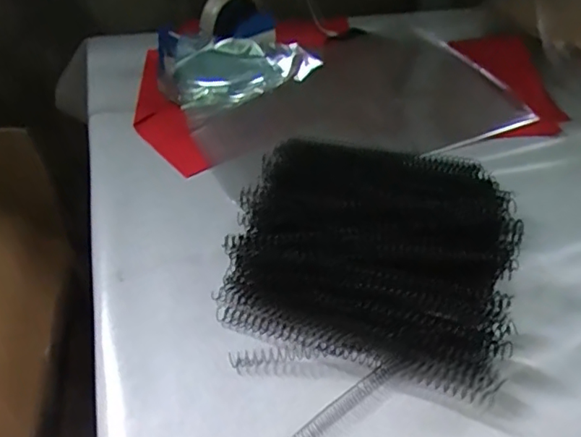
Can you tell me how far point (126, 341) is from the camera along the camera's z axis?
16.78 inches

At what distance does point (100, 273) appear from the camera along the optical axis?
1.547ft

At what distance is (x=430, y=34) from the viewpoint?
2.988 ft

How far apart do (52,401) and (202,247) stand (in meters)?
0.21

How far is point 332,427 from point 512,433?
12.6cm

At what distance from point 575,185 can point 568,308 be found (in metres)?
0.19

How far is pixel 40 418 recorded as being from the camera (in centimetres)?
51.8

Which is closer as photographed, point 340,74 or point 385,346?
point 385,346

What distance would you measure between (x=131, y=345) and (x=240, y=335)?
3.34 inches

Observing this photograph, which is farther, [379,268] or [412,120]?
[412,120]

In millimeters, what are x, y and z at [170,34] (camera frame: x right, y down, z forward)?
(-138, -210, 626)

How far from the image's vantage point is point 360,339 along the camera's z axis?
16.46 inches

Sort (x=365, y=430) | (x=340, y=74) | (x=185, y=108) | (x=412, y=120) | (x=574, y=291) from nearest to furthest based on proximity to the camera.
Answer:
(x=365, y=430) < (x=574, y=291) < (x=185, y=108) < (x=340, y=74) < (x=412, y=120)

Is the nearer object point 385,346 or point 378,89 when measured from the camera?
point 385,346

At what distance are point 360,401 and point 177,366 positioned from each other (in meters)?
0.14

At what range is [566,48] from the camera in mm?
724

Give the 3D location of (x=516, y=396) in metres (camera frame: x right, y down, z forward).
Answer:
(0.164, 0.129, 0.397)

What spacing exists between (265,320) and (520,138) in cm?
38.9

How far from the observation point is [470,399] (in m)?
0.39

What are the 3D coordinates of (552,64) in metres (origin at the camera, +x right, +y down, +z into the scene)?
(0.351, -0.207, 0.734)

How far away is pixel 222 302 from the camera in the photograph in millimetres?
446

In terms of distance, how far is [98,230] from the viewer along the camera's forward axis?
51.6 centimetres

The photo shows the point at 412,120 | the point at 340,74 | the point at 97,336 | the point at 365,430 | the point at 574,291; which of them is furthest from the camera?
the point at 412,120
